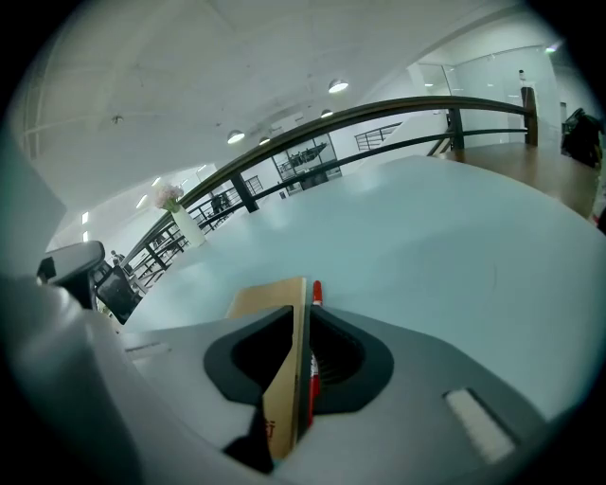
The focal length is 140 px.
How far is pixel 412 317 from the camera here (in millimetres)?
91

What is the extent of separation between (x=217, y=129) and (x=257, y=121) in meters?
1.770

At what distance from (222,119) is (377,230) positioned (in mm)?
5346

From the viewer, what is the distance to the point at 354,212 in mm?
273

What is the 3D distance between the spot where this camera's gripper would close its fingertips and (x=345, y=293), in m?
0.060

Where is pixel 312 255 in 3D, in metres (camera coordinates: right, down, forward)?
(0.014, 0.027, 0.216)

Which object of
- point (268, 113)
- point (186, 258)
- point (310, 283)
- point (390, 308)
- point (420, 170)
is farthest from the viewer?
point (268, 113)

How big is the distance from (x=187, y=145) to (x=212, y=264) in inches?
184.18

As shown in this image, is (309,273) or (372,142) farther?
(372,142)

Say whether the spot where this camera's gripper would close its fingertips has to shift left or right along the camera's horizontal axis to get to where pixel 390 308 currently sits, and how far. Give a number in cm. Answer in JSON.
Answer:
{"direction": "right", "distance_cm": 8.3}

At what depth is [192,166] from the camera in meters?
3.538

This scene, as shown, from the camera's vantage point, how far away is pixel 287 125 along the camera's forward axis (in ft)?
16.266

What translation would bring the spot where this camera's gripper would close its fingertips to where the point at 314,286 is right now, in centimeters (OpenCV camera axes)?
(2.0, 0.2, 4.9)

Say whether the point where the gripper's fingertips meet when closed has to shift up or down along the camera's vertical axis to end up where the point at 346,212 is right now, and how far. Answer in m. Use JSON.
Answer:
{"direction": "up", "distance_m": 0.104}

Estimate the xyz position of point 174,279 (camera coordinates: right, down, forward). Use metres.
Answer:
(-0.431, 0.143, 0.375)

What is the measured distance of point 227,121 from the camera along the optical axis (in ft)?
11.481

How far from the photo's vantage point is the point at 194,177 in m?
4.774

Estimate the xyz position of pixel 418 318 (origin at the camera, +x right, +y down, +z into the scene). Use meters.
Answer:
(0.092, 0.066, 0.088)

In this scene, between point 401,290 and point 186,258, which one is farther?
point 186,258

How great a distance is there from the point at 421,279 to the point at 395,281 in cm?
2.6

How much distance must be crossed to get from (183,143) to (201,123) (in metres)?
0.728

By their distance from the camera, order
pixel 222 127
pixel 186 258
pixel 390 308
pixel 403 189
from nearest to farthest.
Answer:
pixel 390 308, pixel 403 189, pixel 186 258, pixel 222 127

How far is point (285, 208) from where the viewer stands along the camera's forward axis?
0.484 m

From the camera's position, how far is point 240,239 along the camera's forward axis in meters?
0.415

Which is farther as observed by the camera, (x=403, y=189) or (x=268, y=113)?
(x=268, y=113)

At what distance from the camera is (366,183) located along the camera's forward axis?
38.9 cm

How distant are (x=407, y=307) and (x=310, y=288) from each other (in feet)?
0.340
